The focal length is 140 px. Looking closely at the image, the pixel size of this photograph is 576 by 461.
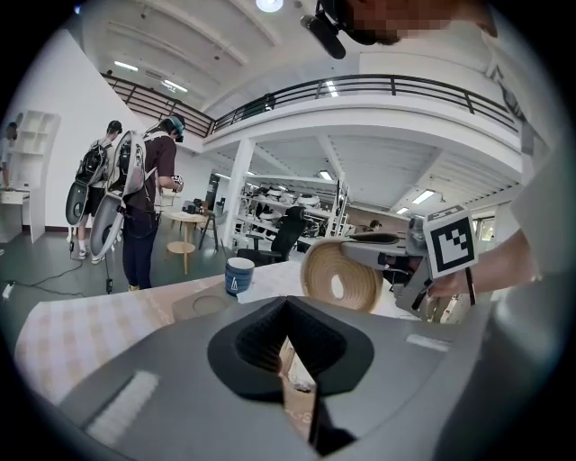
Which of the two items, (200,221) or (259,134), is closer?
(200,221)

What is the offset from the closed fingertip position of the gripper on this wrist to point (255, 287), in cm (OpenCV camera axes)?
(-9.9, 11.5, 25.7)

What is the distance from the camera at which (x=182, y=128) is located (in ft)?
2.635

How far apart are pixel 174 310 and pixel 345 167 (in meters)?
3.891

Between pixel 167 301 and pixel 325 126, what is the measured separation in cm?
223.8

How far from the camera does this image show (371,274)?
0.198m

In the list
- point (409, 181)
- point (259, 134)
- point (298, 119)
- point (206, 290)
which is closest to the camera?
point (206, 290)

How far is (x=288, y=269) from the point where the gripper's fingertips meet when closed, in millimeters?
645

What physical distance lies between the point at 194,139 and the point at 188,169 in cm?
126.1

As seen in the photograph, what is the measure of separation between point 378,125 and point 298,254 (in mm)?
2267

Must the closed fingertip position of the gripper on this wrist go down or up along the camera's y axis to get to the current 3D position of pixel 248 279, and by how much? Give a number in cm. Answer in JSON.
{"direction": "down", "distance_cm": 7.9}

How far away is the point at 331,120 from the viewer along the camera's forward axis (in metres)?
1.499

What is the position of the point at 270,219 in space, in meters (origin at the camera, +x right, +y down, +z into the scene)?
(-0.287, -0.174, 2.373)

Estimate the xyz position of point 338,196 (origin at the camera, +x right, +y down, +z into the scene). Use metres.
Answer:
(0.636, -0.396, 1.575)

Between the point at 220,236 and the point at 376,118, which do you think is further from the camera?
the point at 220,236

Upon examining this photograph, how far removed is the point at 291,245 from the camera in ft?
4.711

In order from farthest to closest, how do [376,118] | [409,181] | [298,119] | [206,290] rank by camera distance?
[409,181] → [298,119] → [376,118] → [206,290]

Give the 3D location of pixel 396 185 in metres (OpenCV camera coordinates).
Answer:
(3.019, -1.216, 3.046)

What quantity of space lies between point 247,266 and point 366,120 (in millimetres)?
2034

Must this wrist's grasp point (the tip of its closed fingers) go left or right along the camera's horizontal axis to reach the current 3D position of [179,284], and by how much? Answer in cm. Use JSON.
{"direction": "left", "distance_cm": 35.4}

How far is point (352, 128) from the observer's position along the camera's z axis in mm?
1432

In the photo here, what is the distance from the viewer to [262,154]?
3361 mm

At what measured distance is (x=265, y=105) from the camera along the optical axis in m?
2.404

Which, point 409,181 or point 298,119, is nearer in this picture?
point 298,119

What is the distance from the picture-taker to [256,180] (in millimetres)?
2734

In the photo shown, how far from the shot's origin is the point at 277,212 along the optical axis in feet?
8.246

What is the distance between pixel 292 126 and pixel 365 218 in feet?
15.661
